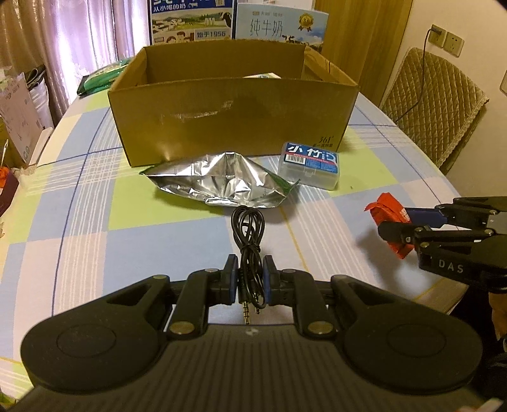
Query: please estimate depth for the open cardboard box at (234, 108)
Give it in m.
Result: approx. 0.284 meters
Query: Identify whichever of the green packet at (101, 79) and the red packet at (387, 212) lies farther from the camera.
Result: the green packet
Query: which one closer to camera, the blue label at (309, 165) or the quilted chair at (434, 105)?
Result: the blue label
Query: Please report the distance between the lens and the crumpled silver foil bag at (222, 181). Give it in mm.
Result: approx. 275 millimeters
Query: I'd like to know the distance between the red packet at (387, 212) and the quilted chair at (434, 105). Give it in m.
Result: approx. 0.851 meters
